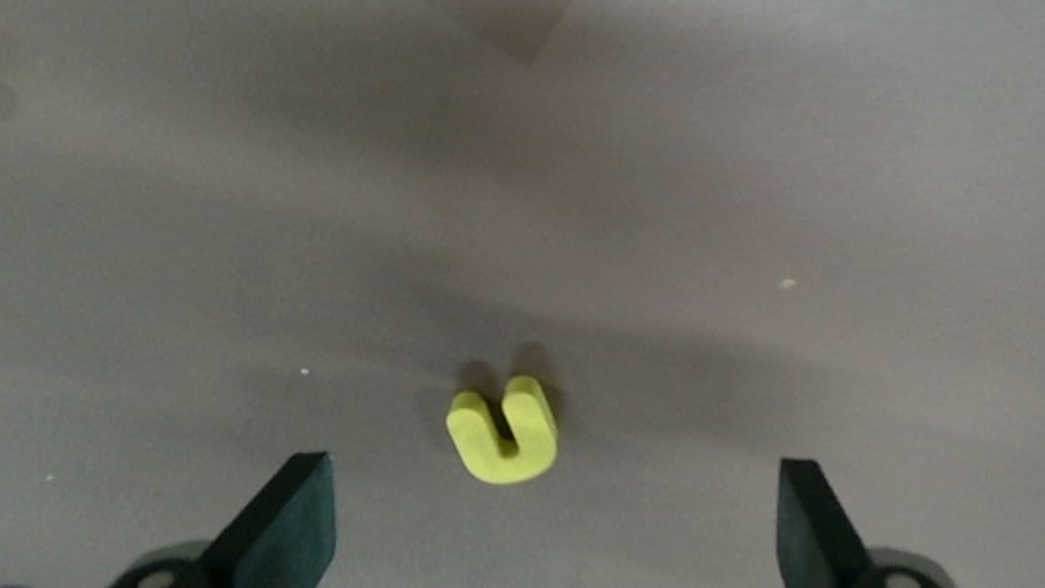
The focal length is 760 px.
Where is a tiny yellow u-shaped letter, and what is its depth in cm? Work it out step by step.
Location: (497, 460)
Opposite edges: (457, 447), (553, 420)
Apparent size = √((553 - 457)² + (447 - 420)²) = 100 px
Real size ≈ 2.4 cm
Distance from the camera = focal length × real size / apparent size = 760 × 2.4 / 100 = 18.2 cm
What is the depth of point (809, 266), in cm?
17.6
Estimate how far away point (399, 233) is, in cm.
17.1
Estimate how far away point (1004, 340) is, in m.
0.183
